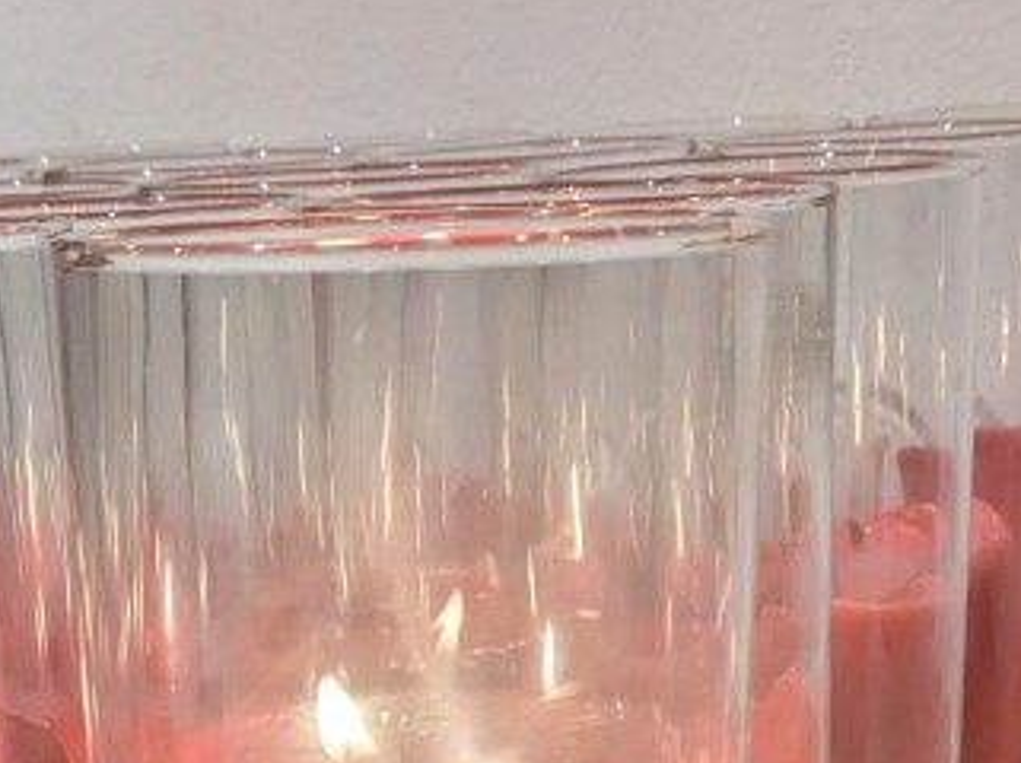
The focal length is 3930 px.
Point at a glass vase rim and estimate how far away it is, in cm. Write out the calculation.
Location: (411, 243)
Edges: (55, 249), (761, 236)
Span in the image = √((761 - 55)² + (249 - 236)²) = 706 px
Actual span ≈ 10.3 cm
Distance from the camera = focal length × actual span / span in the image = 3930 × 10.3 / 706 = 57.3 cm
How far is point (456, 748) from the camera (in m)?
0.621
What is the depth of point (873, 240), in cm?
77.7
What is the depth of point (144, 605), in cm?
59.8
